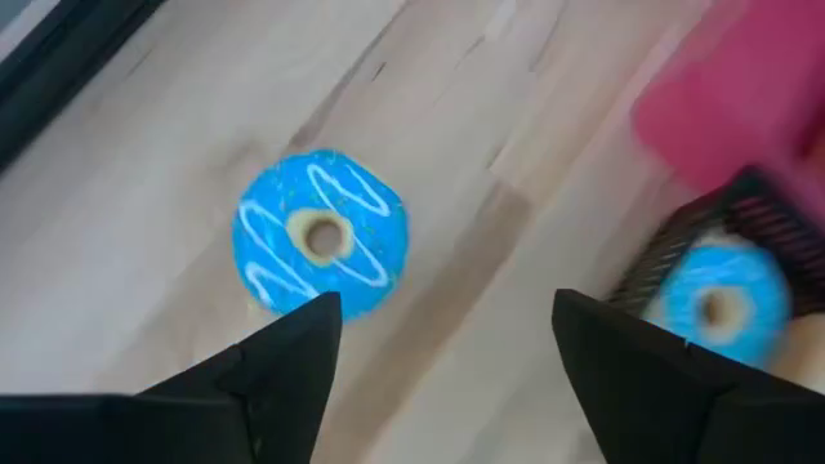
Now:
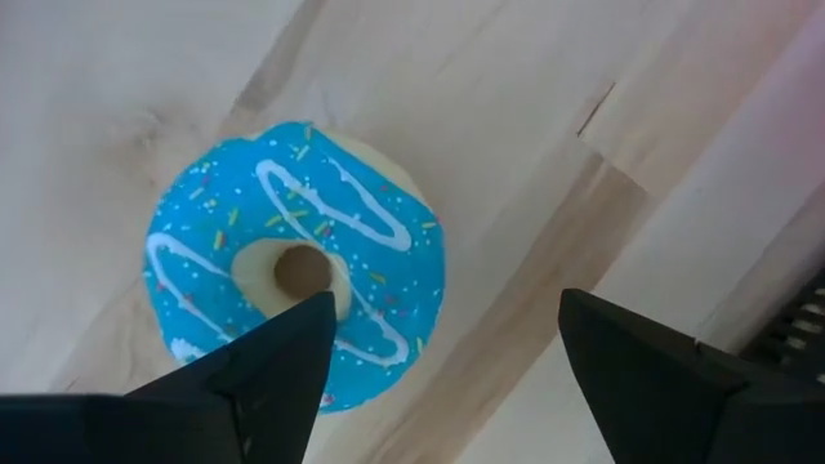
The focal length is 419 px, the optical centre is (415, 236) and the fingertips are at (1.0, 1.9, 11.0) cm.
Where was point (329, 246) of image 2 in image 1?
[343, 213]
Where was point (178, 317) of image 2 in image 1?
[252, 248]
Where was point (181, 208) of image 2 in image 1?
[263, 187]
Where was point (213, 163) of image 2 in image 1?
[282, 164]
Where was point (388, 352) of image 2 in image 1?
[375, 277]
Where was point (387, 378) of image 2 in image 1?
[375, 295]
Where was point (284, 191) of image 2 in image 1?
[321, 181]
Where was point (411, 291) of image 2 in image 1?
[389, 241]
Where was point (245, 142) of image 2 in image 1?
[300, 156]
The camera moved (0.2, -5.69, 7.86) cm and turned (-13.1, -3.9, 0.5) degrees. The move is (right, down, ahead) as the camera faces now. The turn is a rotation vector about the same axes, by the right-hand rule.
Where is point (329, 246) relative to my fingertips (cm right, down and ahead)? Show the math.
Match in image 1: (343, 213)
Lens distortion: small
Without the rotation = (343, 213) rotated by (13.1, 3.9, -0.5) degrees = (369, 115)
Parallax in y = 115 - 246 = -131 px
Pixels from centre = 115 - 236 = -121 px
Depth = (focal length * move down - pixels from centre * move ahead) / parallax = (419 * (-5.69) - (-121) * 7.86) / (-131) = (-2384.11 - (-951.06)) / (-131) = -1433.05 / (-131) = 10.9 cm
Right of the camera = (x - centre x) * depth / focal length = (329 - 415) * 10.9 / 419 = -2.2 cm
Down from the camera = (y - centre y) * depth / focal length = (246 - 236) * 10.9 / 419 = 0.3 cm
Offset = (right, down, depth) - fingertips = (-2.2, 0.3, 10.9) - (1.0, 1.9, 11.0) = (-3.2, -1.6, -0.1) cm
Between the fingers? maybe
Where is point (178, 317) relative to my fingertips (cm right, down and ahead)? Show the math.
Match in image 1: (252, 248)
Lens distortion: small
Without the rotation = (252, 248) rotated by (13.1, 3.9, -0.5) degrees = (281, 153)
Parallax in y = 153 - 317 = -164 px
Pixels from centre = 153 - 236 = -83 px
Depth = (focal length * move down - pixels from centre * move ahead) / parallax = (419 * (-5.69) - (-83) * 7.86) / (-164) = (-2384.11 - (-652.38)) / (-164) = -1731.73 / (-164) = 10.6 cm
Right of the camera = (x - centre x) * depth / focal length = (178 - 415) * 10.6 / 419 = -6.0 cm
Down from the camera = (y - centre y) * depth / focal length = (317 - 236) * 10.6 / 419 = 2.0 cm
Offset = (right, down, depth) - fingertips = (-6.0, 2.0, 10.6) - (1.0, 1.9, 11.0) = (-7.0, 0.1, -0.4) cm
Between the fingers? no
